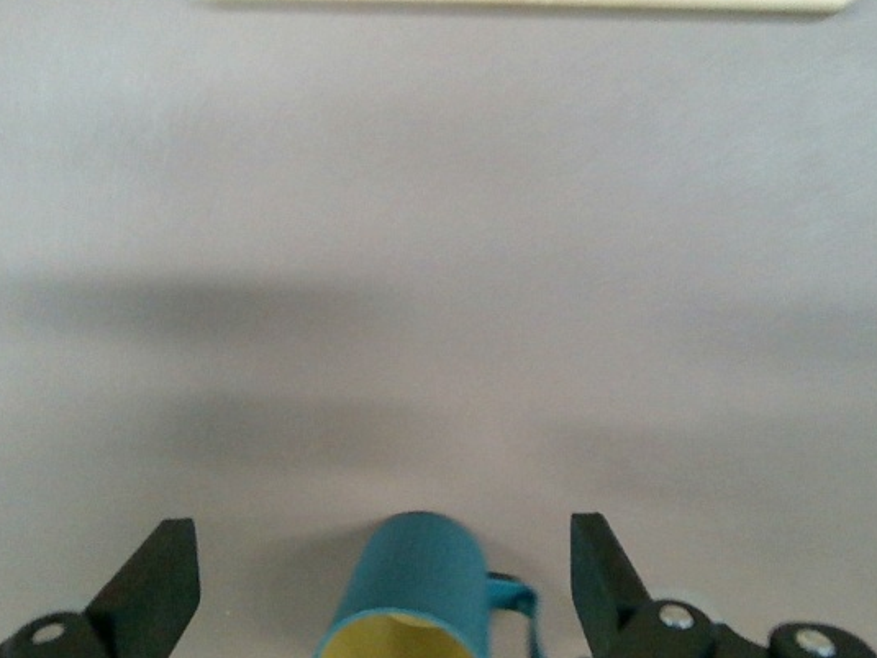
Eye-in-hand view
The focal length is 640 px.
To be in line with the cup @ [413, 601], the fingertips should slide 0.2 in right.
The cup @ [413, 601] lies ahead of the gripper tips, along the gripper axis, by 4.1 in.
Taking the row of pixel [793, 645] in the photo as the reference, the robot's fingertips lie above it.
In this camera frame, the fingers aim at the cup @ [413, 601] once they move down.
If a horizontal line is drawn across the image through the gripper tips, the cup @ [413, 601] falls below it.
